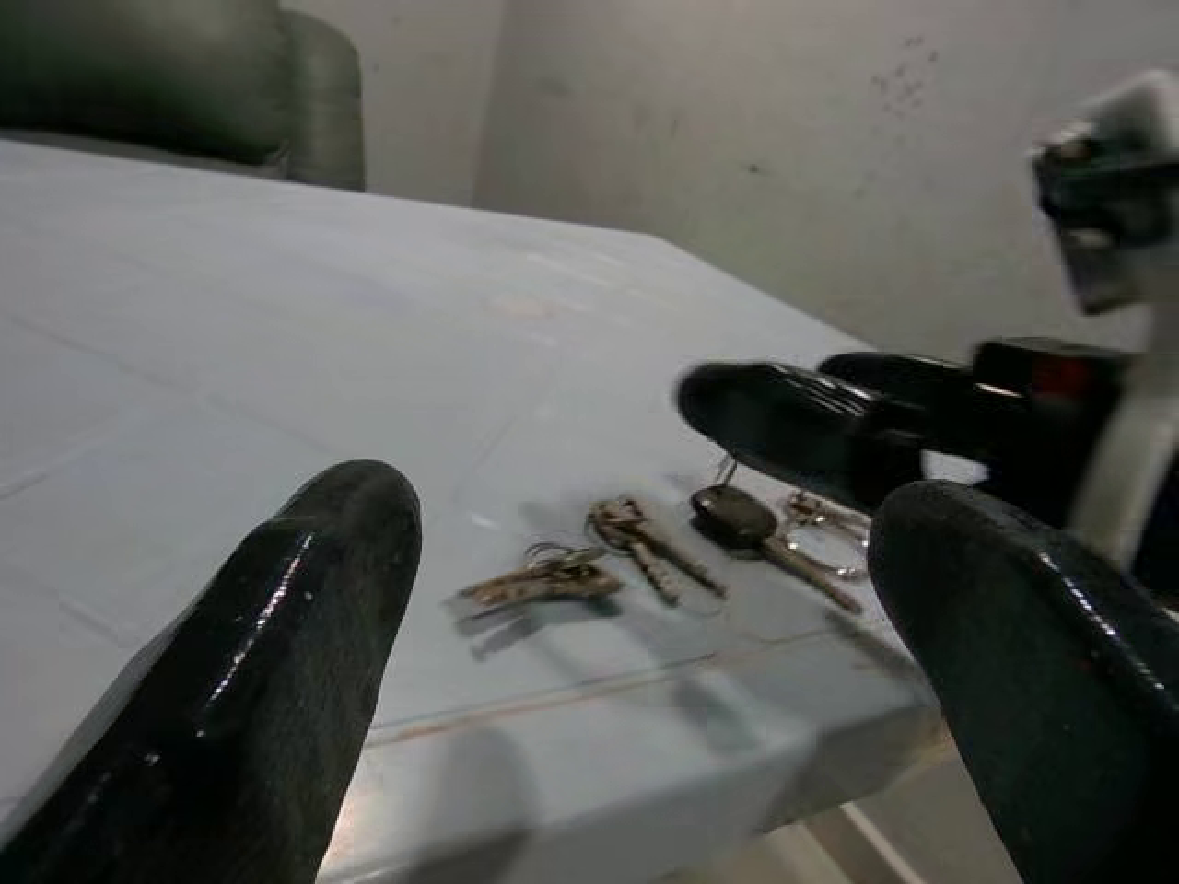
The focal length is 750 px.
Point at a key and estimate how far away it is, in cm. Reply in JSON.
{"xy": [734, 520], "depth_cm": 29.9}
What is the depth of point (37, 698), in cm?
16.2
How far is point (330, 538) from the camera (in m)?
0.076
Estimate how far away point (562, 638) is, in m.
0.222
